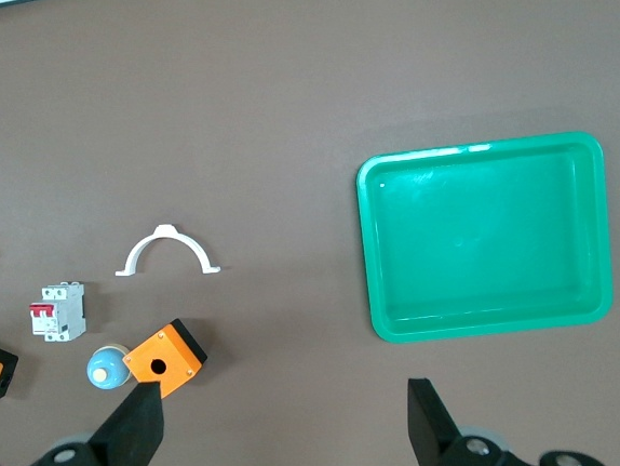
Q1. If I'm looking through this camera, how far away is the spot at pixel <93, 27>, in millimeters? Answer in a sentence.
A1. The scene depth at the spot at pixel <93, 27> is 599 mm.

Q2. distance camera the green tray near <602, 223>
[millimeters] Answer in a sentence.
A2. Along the camera's viewing axis, the green tray near <602, 223> is 558 mm out.

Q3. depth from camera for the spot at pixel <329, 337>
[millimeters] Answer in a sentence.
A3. Looking through the camera, the spot at pixel <329, 337> is about 617 mm away.

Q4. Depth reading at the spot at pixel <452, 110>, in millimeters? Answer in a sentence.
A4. The scene depth at the spot at pixel <452, 110> is 583 mm.

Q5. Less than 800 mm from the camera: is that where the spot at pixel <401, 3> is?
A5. Yes.

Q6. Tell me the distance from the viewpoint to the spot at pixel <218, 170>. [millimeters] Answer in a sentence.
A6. From the lens, the spot at pixel <218, 170> is about 605 mm away.

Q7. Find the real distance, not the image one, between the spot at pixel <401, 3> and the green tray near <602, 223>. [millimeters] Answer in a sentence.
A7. The green tray near <602, 223> lies at a distance from the spot at pixel <401, 3> of about 406 mm.

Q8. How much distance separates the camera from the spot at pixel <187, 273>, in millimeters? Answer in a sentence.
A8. From where the picture was taken, the spot at pixel <187, 273> is about 619 mm away.

